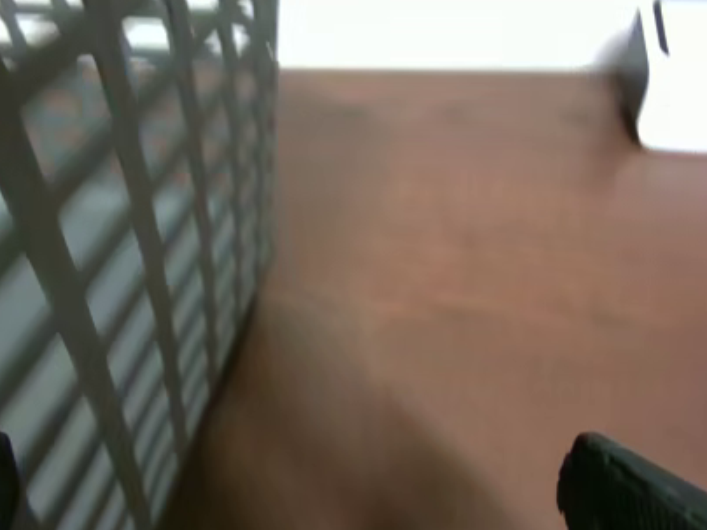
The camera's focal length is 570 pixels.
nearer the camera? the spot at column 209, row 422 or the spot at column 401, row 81 The spot at column 209, row 422, it seems.
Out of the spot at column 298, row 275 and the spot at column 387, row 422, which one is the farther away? The spot at column 298, row 275 is deeper.
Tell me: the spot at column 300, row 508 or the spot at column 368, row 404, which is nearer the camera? Going with the spot at column 300, row 508.
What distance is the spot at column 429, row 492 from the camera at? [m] Somewhere near 0.270 metres.
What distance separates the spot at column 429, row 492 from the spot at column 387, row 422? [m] About 0.040 metres.
